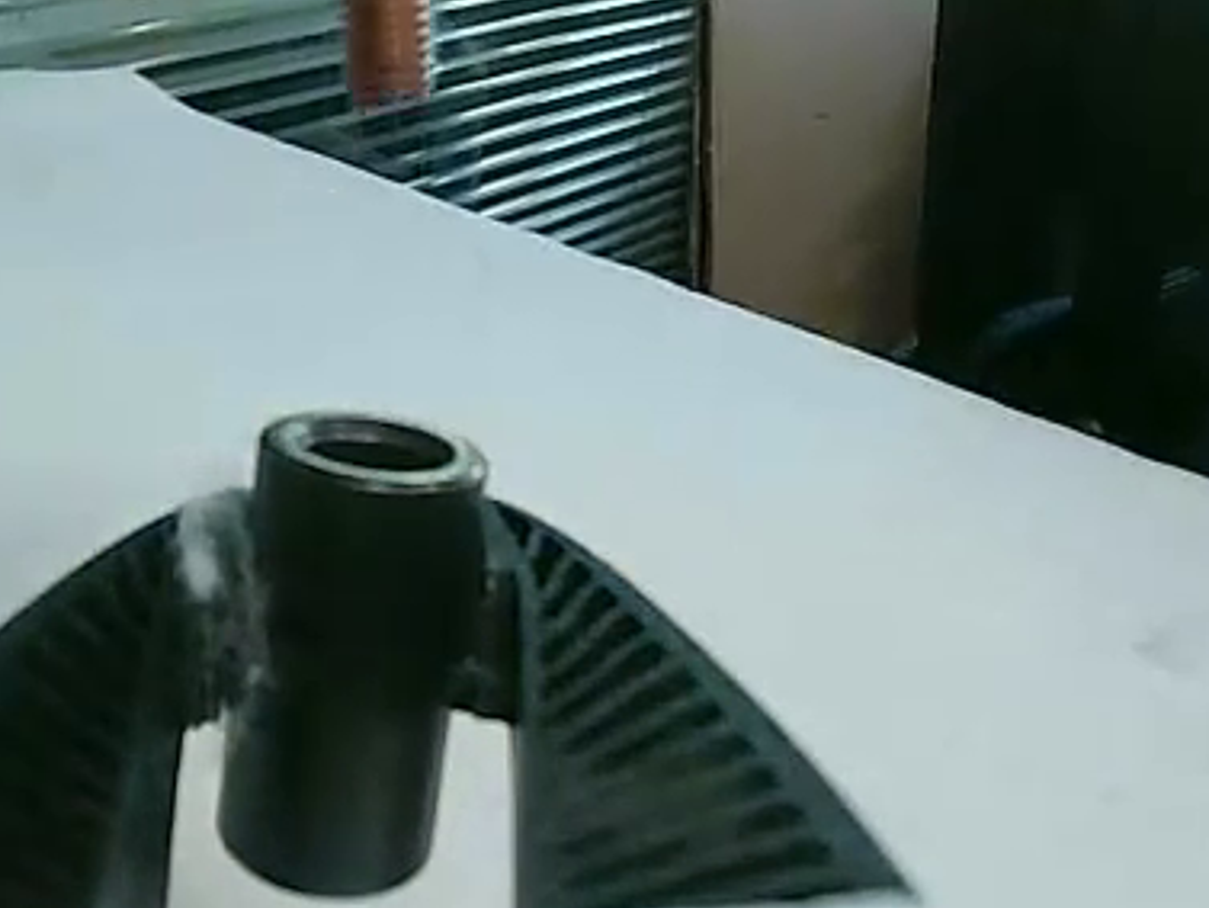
Side to side, the width of the small rigid sleeve near (x=354, y=630) is about 0.02 m.
Based on the photo, the length of the small rigid sleeve near (x=354, y=630) is estimated at 0.04 m.
The z-distance from the camera to the small rigid sleeve near (x=354, y=630) is 0.12 m.
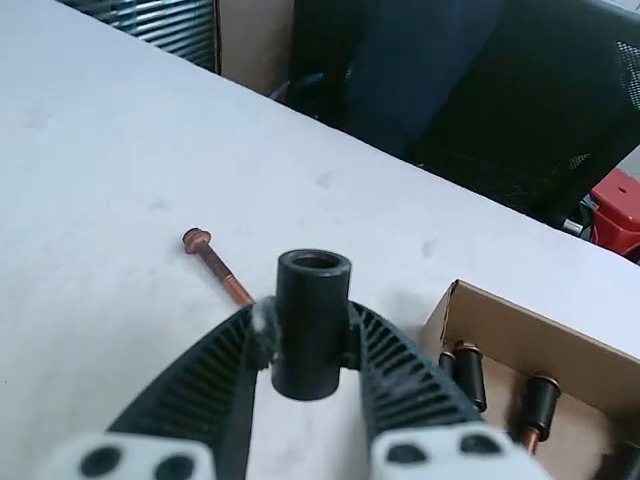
Side to side, the width of the upright black sleeve near (x=312, y=300) is about 0.02 m.
Based on the photo, the length of the upright black sleeve near (x=312, y=300) is estimated at 0.04 m.
The z-distance from the camera to the upright black sleeve near (x=312, y=300) is 0.12 m.
